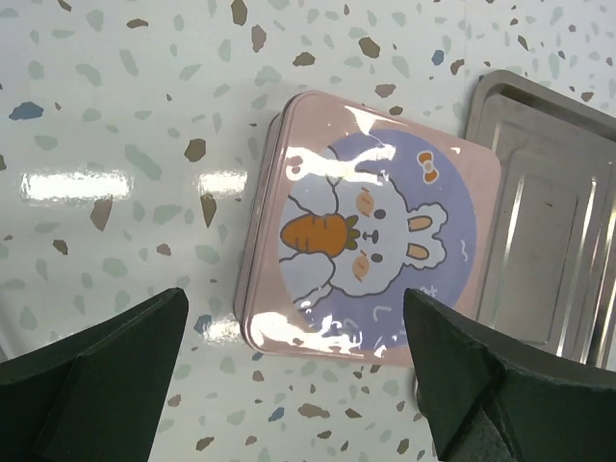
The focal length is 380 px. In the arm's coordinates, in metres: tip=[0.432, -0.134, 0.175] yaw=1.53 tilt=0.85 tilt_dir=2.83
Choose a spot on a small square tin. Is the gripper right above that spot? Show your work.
Small square tin: pixel (372, 207)
Spot straight below the gripper: (251, 264)
Offset right in the image ≈ 0.085 m
Offset up in the image ≈ 0.040 m
Image right, in the arm's axes = (cos(yaw), sin(yaw)) = (cos(1.53), sin(1.53)) = (0.041, 0.999)
Image up, in the arm's axes = (-sin(yaw), cos(yaw)) = (-0.999, 0.041)
Move = offset right * image right + offset up * image up = 0.085 * (0.041, 0.999) + 0.040 * (-0.999, 0.041) = (-0.036, 0.087) m
Target = tip + move = (0.432, -0.134) + (-0.036, 0.087) = (0.396, -0.047) m
Distance to move = sqrt((-0.036)^2 + 0.087^2) = 0.094 m
Lined up (within 0.02 m)? 0.094 >= 0.02, so no
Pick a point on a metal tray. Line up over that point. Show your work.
Metal tray: pixel (549, 293)
Spot straight below the gripper: (251, 264)
Offset right in the image ≈ 0.336 m
Offset up in the image ≈ -0.047 m
Image right, in the arm's axes = (cos(yaw), sin(yaw)) = (cos(1.53), sin(1.53)) = (0.041, 0.999)
Image up, in the arm's axes = (-sin(yaw), cos(yaw)) = (-0.999, 0.041)
Move = offset right * image right + offset up * image up = 0.336 * (0.041, 0.999) + (-0.047) * (-0.999, 0.041) = (0.061, 0.334) m
Target = tip + move = (0.432, -0.134) + (0.061, 0.334) = (0.493, 0.200) m
Distance to move = sqrt(0.061^2 + 0.334^2) = 0.340 m
Lined up to begin with (within 0.02 m)? 0.340 >= 0.02, so no
